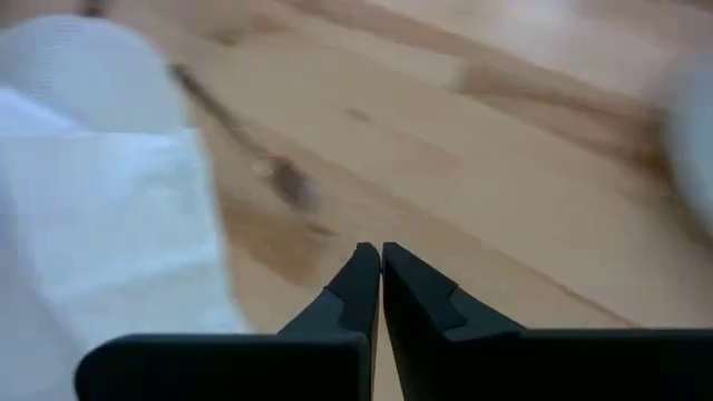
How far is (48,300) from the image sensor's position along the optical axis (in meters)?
0.293

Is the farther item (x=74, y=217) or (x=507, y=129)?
(x=74, y=217)

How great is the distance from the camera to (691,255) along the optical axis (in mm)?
220

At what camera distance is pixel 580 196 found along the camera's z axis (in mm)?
240

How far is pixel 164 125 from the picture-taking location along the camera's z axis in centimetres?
31.7

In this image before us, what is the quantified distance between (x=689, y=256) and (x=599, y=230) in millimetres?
50

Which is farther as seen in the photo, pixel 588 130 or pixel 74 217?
pixel 74 217

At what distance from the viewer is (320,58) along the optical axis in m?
0.305

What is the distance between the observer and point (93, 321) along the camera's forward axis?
0.282 meters

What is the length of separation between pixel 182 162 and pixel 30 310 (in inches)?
6.77

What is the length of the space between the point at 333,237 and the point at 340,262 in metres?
0.018

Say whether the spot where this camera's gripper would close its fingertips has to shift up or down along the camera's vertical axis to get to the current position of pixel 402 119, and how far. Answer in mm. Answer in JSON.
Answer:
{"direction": "up", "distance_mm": 80}

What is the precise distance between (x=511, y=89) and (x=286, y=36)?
0.635 feet

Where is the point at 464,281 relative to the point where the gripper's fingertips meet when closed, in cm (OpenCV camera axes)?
(6.2, 3.6, 13.2)

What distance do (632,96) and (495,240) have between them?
140mm

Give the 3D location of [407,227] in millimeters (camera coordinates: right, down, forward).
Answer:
(37, 20, 257)

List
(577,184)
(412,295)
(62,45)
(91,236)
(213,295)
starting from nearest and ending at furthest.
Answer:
(412,295)
(577,184)
(213,295)
(91,236)
(62,45)

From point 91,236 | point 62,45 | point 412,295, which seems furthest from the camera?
point 62,45

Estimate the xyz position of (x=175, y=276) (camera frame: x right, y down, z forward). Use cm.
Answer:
(-13.9, 6.0, 27.8)

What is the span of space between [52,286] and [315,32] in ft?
1.003

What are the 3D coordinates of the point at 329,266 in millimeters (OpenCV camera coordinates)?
(-19, 48, 260)

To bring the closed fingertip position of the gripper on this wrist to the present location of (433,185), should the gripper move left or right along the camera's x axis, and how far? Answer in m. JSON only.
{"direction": "right", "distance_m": 0.046}

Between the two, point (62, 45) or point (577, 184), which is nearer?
point (577, 184)

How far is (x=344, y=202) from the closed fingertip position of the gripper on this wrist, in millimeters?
163

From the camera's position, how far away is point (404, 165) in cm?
26.8

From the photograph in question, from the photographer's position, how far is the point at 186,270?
10.95 inches

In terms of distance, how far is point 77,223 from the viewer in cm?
30.6
